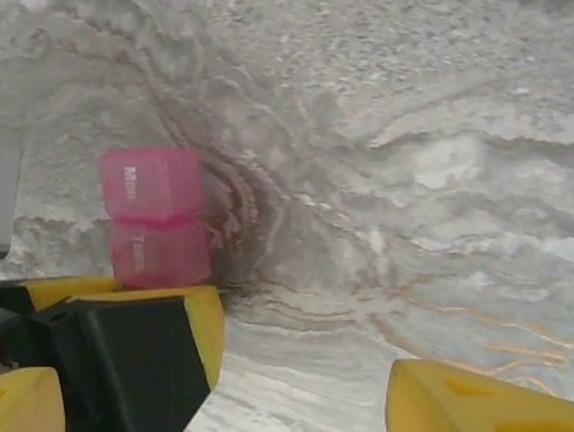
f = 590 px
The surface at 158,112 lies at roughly 10.9 inches from the camera.
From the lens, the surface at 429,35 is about 7.6 inches away.
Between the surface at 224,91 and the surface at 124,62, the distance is 2.9 inches.
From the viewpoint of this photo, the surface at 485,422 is 3.0 inches away.
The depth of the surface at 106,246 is 12.4 inches.
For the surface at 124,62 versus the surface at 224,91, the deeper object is the surface at 124,62.
